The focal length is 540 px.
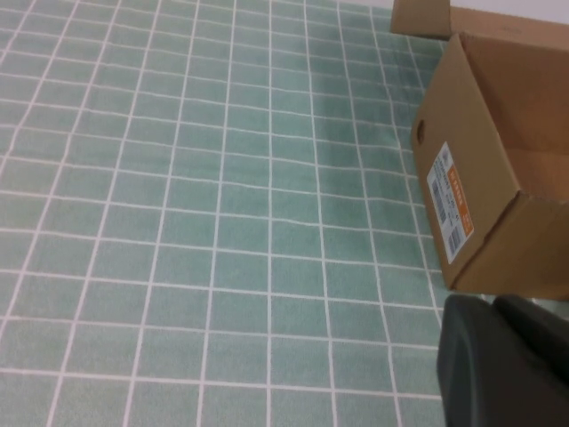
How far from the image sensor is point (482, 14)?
2.335 feet

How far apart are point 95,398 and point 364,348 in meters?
0.197

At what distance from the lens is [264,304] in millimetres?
427

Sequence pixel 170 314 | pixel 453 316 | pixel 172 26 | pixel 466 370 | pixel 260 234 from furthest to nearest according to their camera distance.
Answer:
pixel 172 26, pixel 260 234, pixel 170 314, pixel 453 316, pixel 466 370

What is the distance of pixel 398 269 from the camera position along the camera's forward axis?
0.470 metres

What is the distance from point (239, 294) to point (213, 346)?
0.050 metres

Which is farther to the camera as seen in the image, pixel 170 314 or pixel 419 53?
pixel 419 53

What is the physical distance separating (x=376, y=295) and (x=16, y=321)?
27.6 centimetres

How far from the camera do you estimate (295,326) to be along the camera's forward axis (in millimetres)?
420

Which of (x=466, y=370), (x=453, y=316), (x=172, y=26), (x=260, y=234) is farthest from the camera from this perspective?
(x=172, y=26)

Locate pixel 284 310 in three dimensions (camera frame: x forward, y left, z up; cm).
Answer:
(42.7, -0.2, -7.1)

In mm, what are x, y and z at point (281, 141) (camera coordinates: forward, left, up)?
(556, 0, 83)

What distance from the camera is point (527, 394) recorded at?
7.3 centimetres

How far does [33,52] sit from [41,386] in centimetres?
39.1

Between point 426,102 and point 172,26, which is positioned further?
point 172,26

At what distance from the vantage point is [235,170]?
0.520 m

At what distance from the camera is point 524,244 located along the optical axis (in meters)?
0.410

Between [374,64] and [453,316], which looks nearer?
[453,316]

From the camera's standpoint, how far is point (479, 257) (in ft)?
1.391

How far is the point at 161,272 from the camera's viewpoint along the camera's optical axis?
434mm

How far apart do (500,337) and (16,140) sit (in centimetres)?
51.1

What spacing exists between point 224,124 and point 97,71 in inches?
6.10

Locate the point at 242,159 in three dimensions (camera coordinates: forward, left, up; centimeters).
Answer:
(53.1, 3.9, 6.1)
